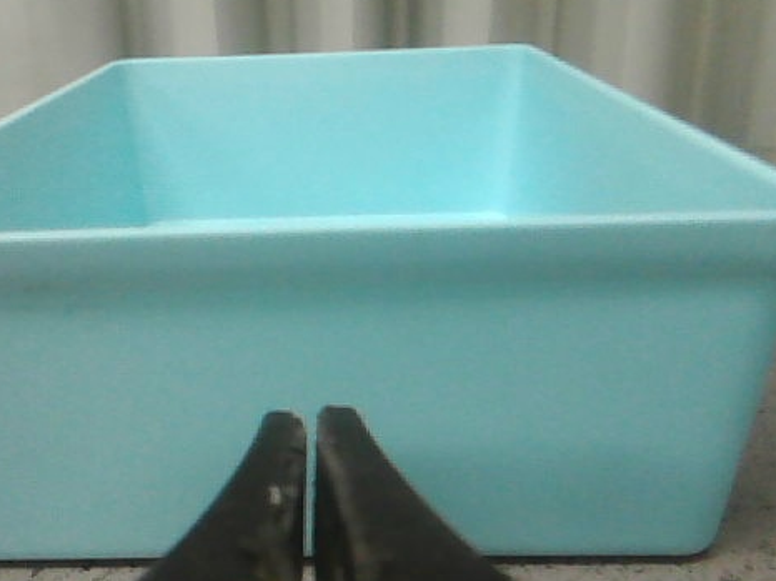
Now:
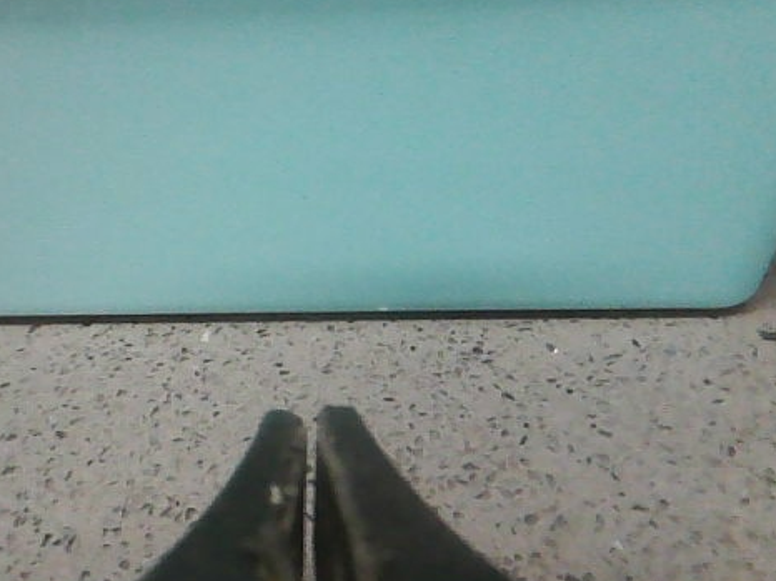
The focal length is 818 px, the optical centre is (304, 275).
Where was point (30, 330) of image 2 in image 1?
[33, 574]
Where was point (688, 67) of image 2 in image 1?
[625, 352]
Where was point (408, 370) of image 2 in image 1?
out of view
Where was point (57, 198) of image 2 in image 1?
[69, 455]
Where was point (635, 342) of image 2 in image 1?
out of view
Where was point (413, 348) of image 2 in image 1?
out of view
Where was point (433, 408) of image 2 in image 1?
out of view
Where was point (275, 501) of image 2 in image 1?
on the gripper
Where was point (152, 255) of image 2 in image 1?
[153, 504]
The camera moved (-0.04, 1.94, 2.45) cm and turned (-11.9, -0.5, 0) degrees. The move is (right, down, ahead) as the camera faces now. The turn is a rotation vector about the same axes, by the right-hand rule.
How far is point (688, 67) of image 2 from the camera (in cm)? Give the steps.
Same point in image 1: (625, 352)
Lens distortion: small
Corrected for the turn = (625, 352) rotated by (11.9, 0.5, 0) degrees = (634, 181)
Parallax in y = 181 − 67 = 114 px
Pixels from centre = 181 − 275 = -94 px
Depth = (focal length × move down − pixels from centre × move ahead) / parallax = (818 × 1.94 − (-94) × 2.45) / 114 = (1586.92 − (-230.3)) / 114 = 1817.22 / 114 = 15.9 cm
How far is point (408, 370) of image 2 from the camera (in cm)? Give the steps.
Same point in image 1: out of view, so can't triangulate
Depth by eye ≈ 20.2 cm
